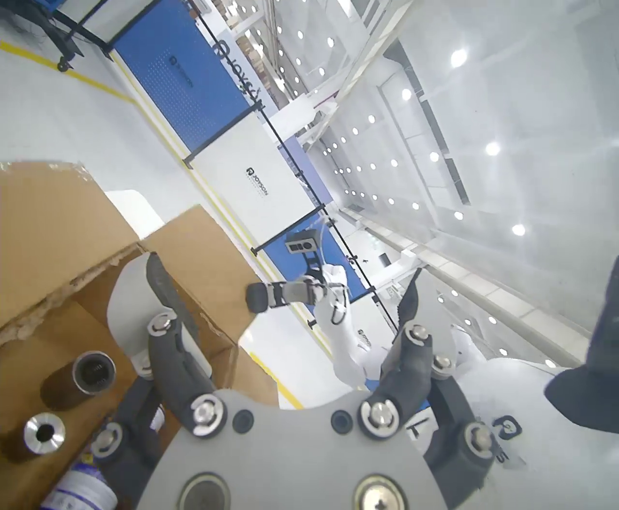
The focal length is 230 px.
Q1. I need to know which is nearer the camera, the spot at pixel (43, 288) or the spot at pixel (389, 139).
A1. The spot at pixel (43, 288).

Q2. I need to know which is nearer the camera, the spot at pixel (377, 32) or the spot at pixel (177, 52).
A2. The spot at pixel (177, 52).

Q3. I need to know which is nearer the camera, the spot at pixel (358, 131) or the spot at pixel (163, 159).
A3. The spot at pixel (163, 159).

Q4. From this vantage point, how far off is the spot at pixel (183, 19)?
A4. About 2.27 m.

Q5. So how far is the spot at pixel (43, 288) from the spot at pixel (377, 32)?
A5. About 5.66 m.

Q6. How far off is the spot at pixel (358, 131) from the spot at pixel (183, 19)?
A6. About 5.27 m.

Q7. I need the actual distance from the spot at pixel (163, 159) to the spot at pixel (389, 139), not the on-screen one.
A7. About 5.49 m.

